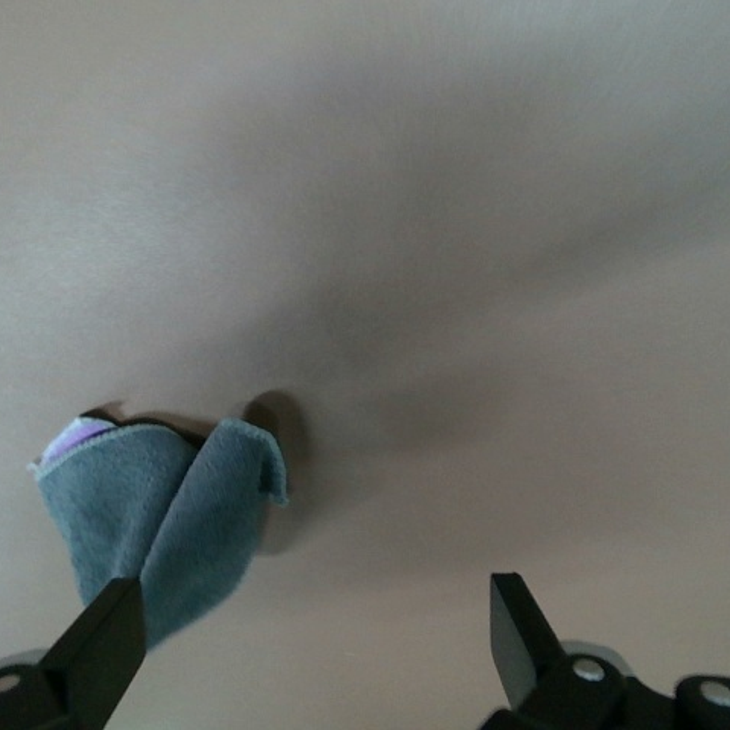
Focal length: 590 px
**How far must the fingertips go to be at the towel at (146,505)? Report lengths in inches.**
~6.0 inches

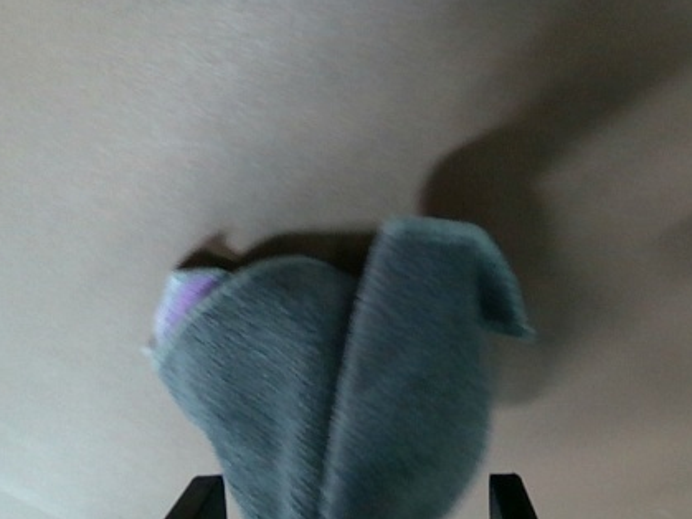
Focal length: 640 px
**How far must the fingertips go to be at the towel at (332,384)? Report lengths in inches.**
~1.3 inches

